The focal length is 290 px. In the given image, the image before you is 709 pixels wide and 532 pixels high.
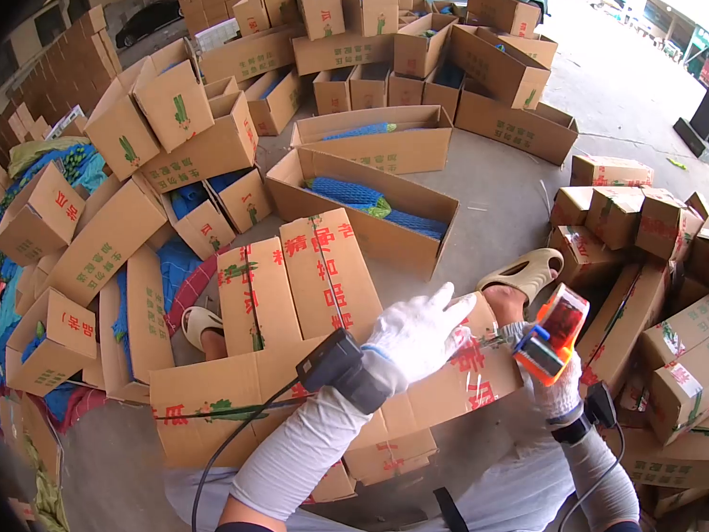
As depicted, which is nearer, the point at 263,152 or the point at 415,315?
the point at 415,315

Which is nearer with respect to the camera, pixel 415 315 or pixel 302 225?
pixel 415 315

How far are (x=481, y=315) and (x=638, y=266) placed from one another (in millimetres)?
651

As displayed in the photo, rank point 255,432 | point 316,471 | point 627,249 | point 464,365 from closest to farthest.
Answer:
point 316,471, point 255,432, point 464,365, point 627,249

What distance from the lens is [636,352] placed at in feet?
1.52

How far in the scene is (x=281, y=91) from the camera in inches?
42.85

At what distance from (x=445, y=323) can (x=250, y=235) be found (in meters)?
0.76

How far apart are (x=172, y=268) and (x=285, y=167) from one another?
1.702 feet

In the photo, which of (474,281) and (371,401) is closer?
(371,401)

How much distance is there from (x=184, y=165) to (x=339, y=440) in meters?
0.84

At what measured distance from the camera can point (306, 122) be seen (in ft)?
3.12

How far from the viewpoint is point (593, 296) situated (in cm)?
61.6

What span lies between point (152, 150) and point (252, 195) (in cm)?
36.1

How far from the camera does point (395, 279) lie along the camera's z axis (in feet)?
2.55

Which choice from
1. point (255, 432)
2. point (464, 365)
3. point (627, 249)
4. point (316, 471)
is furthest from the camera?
point (627, 249)

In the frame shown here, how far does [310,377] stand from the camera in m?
0.27

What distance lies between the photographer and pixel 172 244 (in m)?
0.91

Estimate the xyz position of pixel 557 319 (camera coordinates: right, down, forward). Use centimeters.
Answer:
(24.3, 6.5, 28.5)

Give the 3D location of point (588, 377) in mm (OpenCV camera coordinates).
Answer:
(540, 265, 481)

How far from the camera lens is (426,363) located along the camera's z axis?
1.019 ft

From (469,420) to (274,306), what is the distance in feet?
1.74

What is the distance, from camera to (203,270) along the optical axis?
2.788ft

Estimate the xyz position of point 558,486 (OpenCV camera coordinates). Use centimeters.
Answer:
(35.7, 41.0, 31.6)
